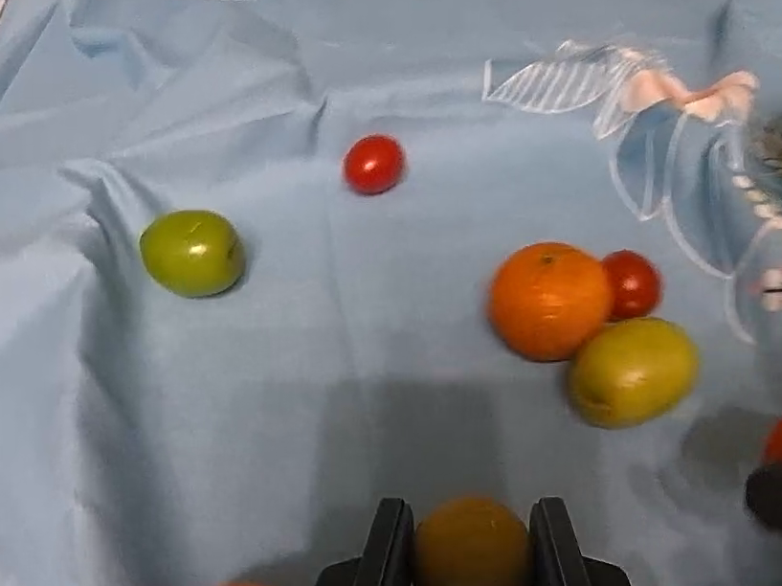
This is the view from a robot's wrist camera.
object width the large orange at (550, 293) ... 4 centimetres
the large orange at (550, 293) / the green fruit at (635, 371) distance ... 4 centimetres
